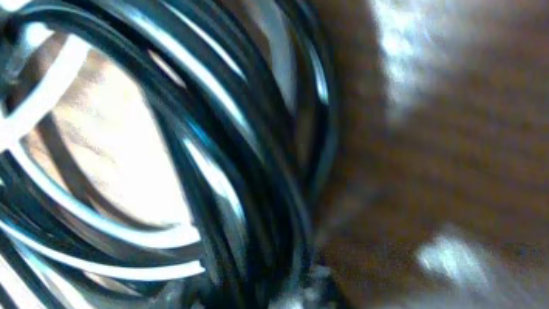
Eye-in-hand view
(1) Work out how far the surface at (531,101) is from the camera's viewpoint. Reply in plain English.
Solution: In camera coordinates, the surface at (531,101) has a depth of 6.6 centimeters.
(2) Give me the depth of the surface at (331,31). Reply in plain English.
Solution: The distance from the camera to the surface at (331,31) is 7.5 centimeters.
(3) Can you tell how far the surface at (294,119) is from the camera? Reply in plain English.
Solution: The distance from the camera to the surface at (294,119) comes out to 7.9 centimeters.
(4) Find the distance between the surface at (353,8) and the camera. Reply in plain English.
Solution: The picture puts the surface at (353,8) at a depth of 7.2 centimeters.
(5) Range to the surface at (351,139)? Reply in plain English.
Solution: The picture puts the surface at (351,139) at a depth of 8.0 centimeters.
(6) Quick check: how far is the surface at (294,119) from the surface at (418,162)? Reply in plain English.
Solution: The segment joining the surface at (294,119) and the surface at (418,162) has a length of 2.0 centimeters.
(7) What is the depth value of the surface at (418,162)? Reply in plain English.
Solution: Along the camera's viewing axis, the surface at (418,162) is 7.6 centimeters out.
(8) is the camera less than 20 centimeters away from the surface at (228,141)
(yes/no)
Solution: yes
